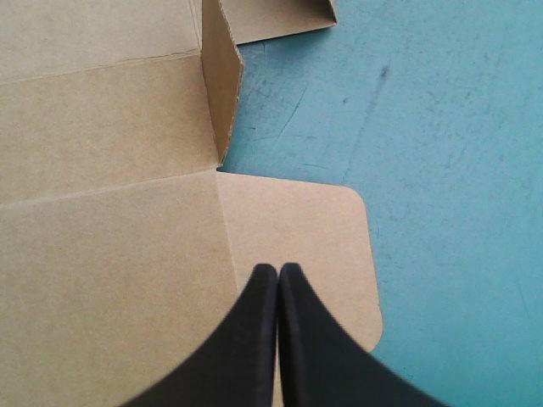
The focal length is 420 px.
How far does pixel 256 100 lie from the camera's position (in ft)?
1.032

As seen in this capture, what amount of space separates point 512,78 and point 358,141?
5.19 inches

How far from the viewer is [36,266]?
0.290 metres

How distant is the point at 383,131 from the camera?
1.054 feet

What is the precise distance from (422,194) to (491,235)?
0.202ft

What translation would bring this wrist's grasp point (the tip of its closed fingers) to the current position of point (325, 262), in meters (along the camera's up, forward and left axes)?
(-0.026, 0.190, -0.039)

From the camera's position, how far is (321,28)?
0.318 meters

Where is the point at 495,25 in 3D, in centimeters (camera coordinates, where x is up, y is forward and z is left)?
(12.4, 33.1, -17.6)

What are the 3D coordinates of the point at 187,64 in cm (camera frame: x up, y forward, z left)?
(8.8, 31.0, 6.2)

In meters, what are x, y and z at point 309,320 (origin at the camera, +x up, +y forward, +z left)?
(-0.028, 0.087, -0.008)

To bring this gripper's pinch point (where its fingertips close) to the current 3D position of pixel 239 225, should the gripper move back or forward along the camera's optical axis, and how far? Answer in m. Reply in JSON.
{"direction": "forward", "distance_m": 0.185}

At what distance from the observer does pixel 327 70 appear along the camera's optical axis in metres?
0.320

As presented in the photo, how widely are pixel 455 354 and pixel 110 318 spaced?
0.831ft

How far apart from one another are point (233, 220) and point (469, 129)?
0.638ft

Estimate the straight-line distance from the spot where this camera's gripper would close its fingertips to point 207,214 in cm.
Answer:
18.9

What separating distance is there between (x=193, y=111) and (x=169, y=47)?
0.050 m

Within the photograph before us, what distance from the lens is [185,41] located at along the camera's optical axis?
31.1 centimetres

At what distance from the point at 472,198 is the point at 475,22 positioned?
138 mm

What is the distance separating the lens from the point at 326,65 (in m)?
0.320

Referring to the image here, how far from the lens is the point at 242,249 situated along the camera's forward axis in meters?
0.307

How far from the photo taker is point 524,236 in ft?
1.068

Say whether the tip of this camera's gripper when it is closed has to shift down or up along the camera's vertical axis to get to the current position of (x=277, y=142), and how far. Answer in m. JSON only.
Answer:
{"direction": "up", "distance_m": 0.063}
